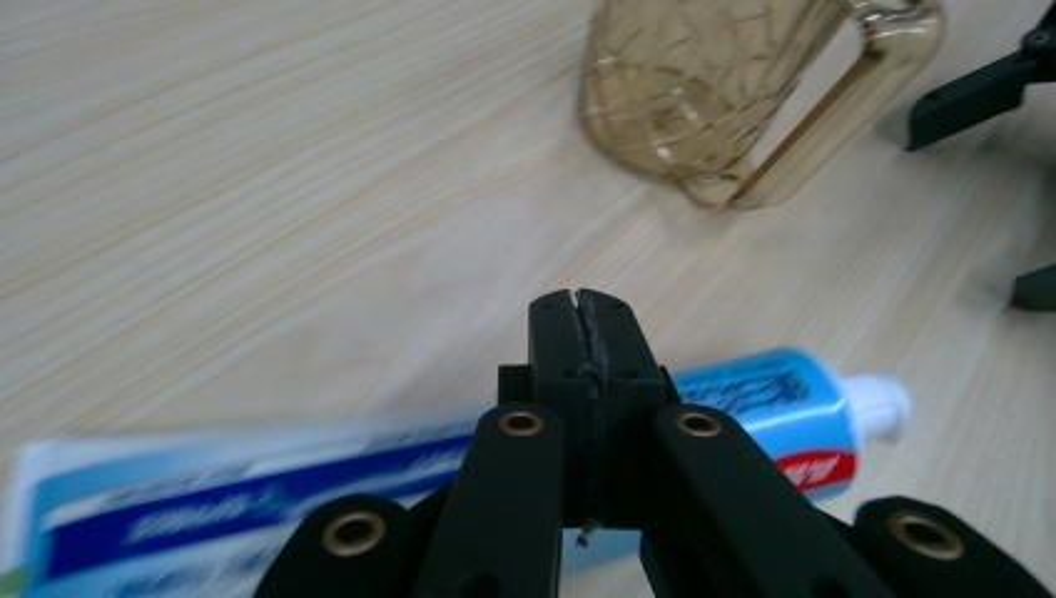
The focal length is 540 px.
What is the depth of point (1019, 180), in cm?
22.9
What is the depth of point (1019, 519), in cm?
15.3
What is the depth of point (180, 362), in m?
0.14
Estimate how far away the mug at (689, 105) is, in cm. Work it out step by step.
True size ≈ 9.7 cm
Edge pixels: (581, 105), (880, 105)
Apparent size = 880 - 581 = 299 px
Distance = focal length × true size / apparent size = 540 × 9.7 / 299 = 17.5 cm
